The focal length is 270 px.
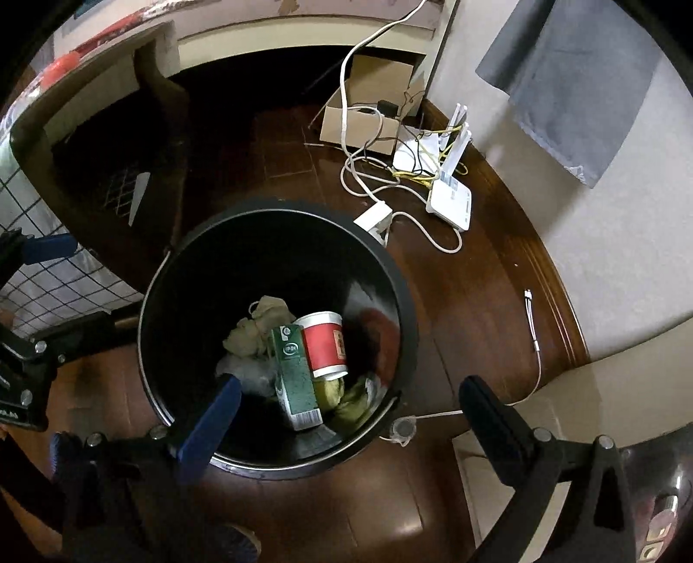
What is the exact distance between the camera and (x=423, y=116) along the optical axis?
73.3 cm

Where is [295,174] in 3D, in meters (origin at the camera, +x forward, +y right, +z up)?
(0.580, -0.126, 0.296)

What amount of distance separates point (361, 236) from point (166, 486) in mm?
225

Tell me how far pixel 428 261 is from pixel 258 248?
358 millimetres

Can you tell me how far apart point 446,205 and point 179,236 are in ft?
1.80

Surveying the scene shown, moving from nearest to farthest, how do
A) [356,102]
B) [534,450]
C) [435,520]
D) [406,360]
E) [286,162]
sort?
1. [534,450]
2. [406,360]
3. [435,520]
4. [286,162]
5. [356,102]

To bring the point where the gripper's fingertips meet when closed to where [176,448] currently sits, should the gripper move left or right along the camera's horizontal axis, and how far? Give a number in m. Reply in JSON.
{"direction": "left", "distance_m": 0.051}

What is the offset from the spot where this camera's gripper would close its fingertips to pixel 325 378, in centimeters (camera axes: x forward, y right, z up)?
(21.1, -3.2, -6.8)

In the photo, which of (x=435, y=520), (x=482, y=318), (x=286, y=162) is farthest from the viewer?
(x=286, y=162)

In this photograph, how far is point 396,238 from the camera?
53.4 cm

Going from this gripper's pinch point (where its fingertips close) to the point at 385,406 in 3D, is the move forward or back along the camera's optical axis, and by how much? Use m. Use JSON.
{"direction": "forward", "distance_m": 0.046}

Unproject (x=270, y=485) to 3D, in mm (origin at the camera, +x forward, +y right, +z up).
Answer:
(334, -123, -296)

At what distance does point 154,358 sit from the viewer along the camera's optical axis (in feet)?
0.61

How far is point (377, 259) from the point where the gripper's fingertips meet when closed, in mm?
124

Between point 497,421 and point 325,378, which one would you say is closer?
point 497,421

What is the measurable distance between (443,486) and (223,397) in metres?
0.45

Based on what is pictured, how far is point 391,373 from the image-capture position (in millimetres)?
201

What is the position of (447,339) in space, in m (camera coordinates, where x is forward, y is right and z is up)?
(0.464, 0.183, -0.075)

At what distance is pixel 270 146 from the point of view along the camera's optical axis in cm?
61.8

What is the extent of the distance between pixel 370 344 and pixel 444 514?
1.185 feet

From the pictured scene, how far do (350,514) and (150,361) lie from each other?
1.224 feet

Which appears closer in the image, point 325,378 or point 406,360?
point 406,360

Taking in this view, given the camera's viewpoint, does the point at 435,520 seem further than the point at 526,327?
No

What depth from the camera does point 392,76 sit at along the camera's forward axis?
0.61m

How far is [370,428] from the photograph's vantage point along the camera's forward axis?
16.7cm

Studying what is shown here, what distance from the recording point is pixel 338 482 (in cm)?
34.9

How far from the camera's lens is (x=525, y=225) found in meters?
0.52
